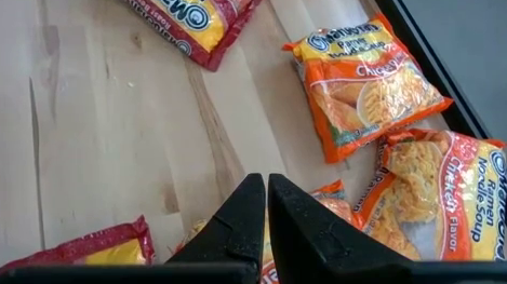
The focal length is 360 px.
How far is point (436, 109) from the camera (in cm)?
31.7
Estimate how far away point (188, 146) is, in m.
0.268
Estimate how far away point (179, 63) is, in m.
0.301
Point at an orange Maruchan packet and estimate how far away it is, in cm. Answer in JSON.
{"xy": [372, 95], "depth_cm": 28.8}
